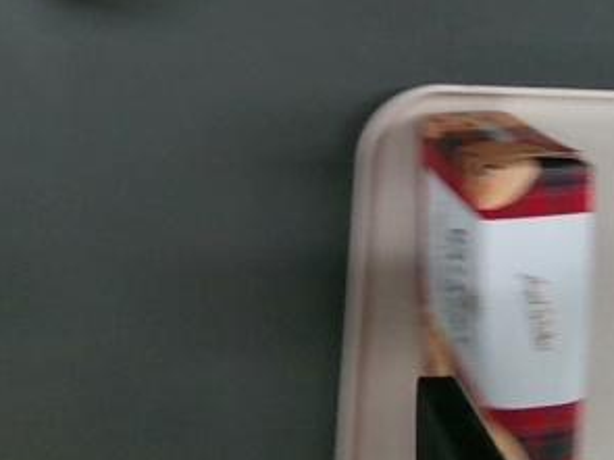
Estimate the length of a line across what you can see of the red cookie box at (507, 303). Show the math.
Real size ≈ 12.0 cm
Edge pixels: (507, 115), (507, 431)
Size in the image = 431 − 115 = 316 px
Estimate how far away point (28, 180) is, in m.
0.360
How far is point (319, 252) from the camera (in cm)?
37.0
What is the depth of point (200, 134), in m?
0.357
